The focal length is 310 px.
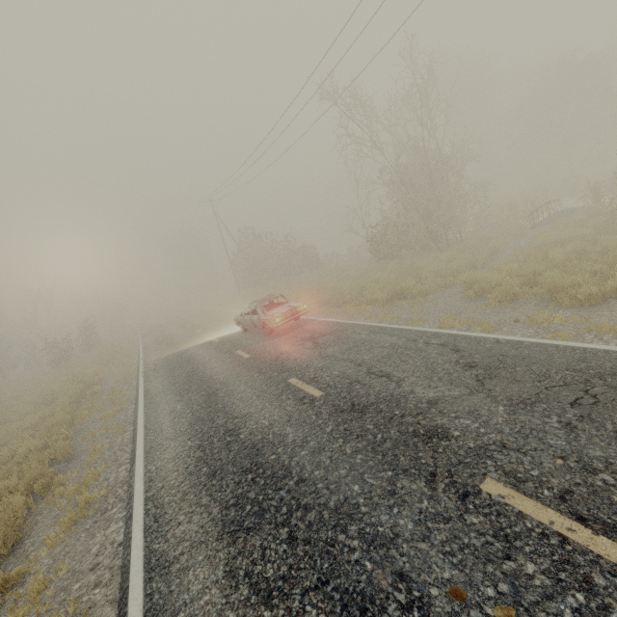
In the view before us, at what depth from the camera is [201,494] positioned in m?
4.78

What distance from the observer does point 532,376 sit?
482 centimetres

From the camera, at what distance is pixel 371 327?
9820 millimetres

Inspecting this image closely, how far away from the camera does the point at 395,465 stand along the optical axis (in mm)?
3961

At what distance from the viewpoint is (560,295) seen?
24.1 ft

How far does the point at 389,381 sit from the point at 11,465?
10.3 m

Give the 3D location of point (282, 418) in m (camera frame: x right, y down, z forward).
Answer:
(-0.50, 2.15, 6.02)

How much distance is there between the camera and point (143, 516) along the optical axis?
4828 millimetres

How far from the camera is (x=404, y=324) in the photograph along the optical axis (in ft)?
31.1

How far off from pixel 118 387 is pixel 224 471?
37.9 feet

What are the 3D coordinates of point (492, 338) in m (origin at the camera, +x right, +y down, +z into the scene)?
(3.89, 0.64, 6.53)

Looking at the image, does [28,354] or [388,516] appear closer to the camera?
[388,516]

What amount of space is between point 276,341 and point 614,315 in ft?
30.0

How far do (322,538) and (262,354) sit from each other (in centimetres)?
746

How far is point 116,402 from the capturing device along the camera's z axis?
1181 centimetres

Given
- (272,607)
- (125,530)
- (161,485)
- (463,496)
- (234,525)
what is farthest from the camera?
(161,485)

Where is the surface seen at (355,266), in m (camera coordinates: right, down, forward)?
(3.87, -3.47, 25.53)

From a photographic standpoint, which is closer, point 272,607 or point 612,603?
point 612,603

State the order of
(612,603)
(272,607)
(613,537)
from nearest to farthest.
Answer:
1. (612,603)
2. (613,537)
3. (272,607)

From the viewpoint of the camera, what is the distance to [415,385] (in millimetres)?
5602

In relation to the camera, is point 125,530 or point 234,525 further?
point 125,530

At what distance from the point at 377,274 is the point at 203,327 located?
1213 cm

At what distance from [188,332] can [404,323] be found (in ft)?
54.0
